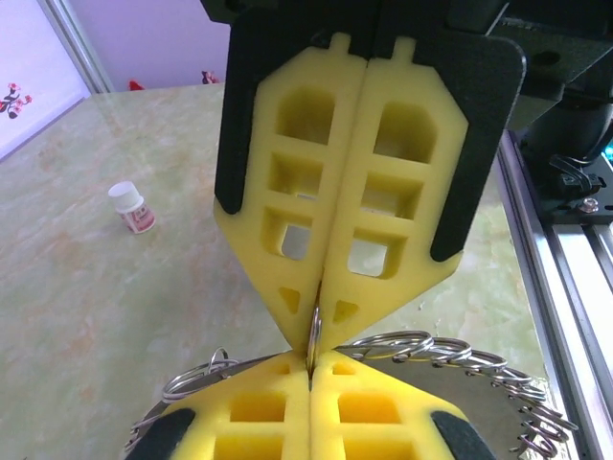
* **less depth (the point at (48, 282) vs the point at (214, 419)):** the point at (214, 419)
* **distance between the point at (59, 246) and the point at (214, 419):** 16.9 inches
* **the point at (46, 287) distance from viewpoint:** 14.2 inches
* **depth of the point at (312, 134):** 3.2 inches
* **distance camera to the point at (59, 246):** 16.0 inches
